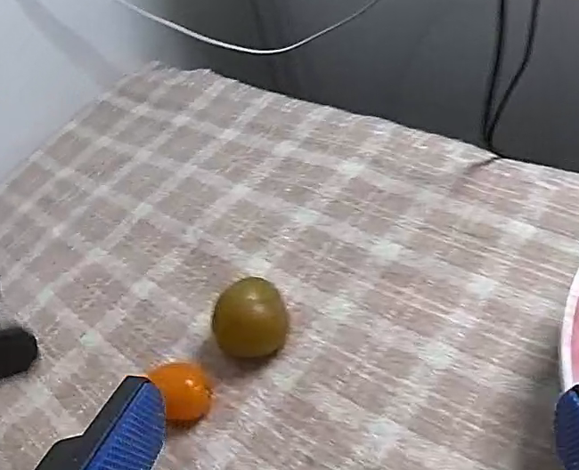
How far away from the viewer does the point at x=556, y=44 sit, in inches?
13.6in.

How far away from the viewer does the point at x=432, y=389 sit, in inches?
7.8in.

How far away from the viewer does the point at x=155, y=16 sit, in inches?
18.2in.

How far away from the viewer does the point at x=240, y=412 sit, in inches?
8.4in.

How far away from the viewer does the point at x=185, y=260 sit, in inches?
11.0in.

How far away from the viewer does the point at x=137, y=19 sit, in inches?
17.7in.

